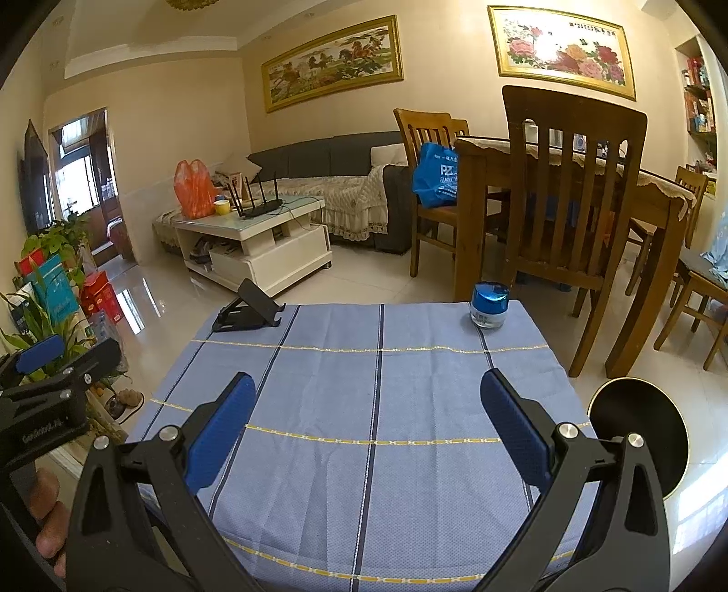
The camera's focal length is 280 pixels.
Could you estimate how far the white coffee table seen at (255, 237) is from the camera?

1.34 m

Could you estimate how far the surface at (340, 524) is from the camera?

0.20 m

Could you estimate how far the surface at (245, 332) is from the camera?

0.48 m

